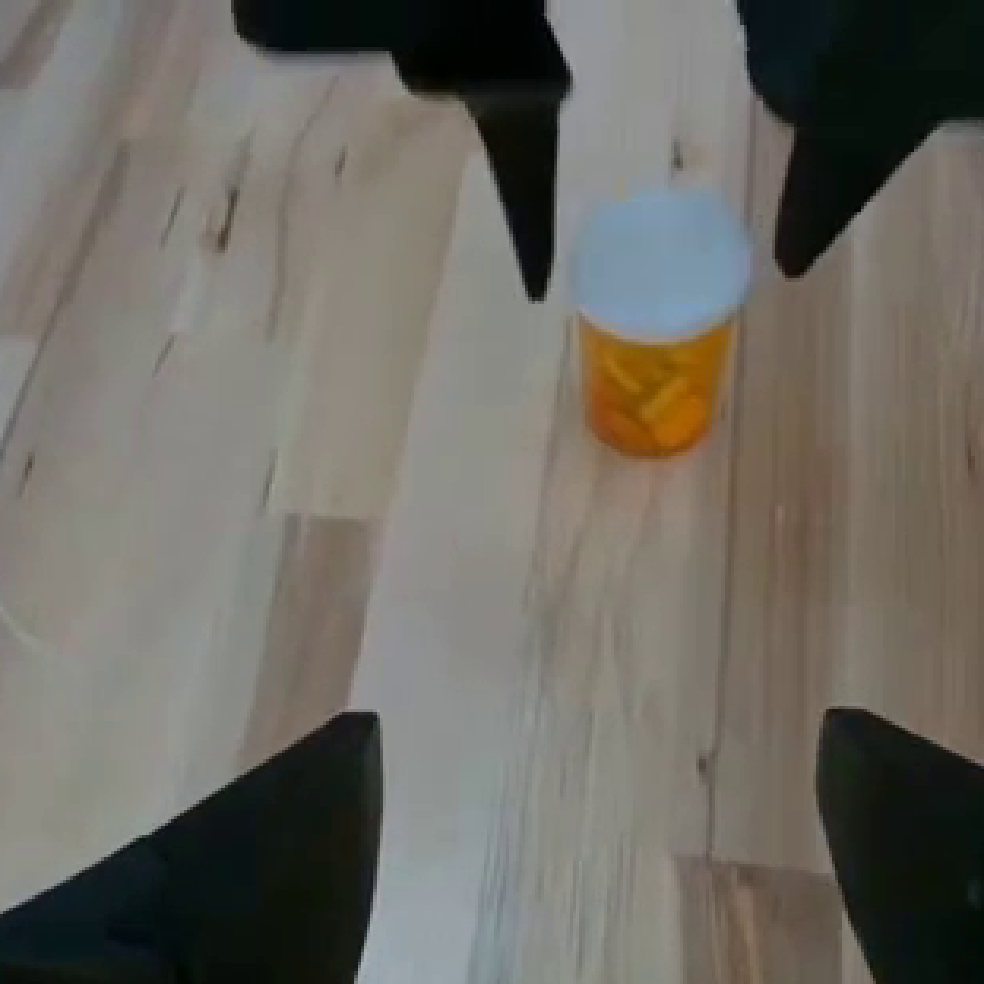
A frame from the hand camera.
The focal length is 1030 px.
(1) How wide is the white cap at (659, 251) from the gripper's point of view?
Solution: 43 mm
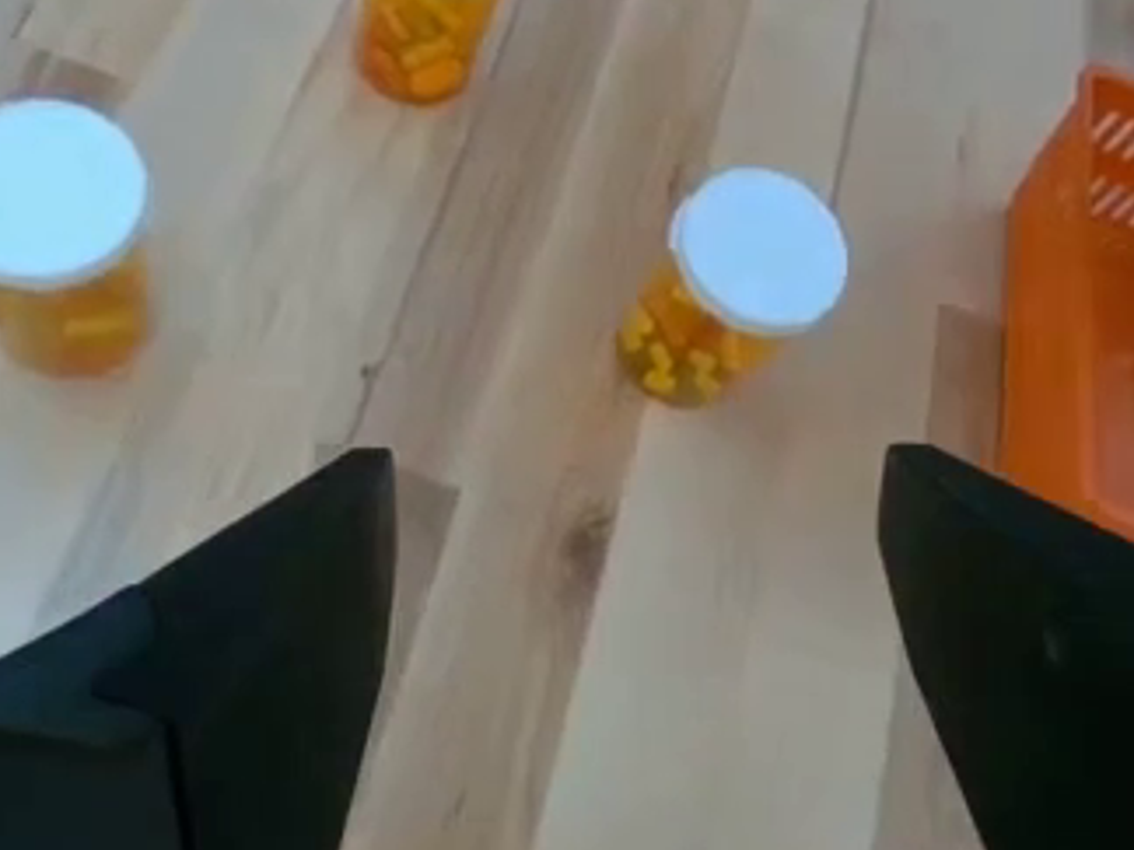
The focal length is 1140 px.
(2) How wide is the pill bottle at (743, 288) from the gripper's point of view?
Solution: 38 mm
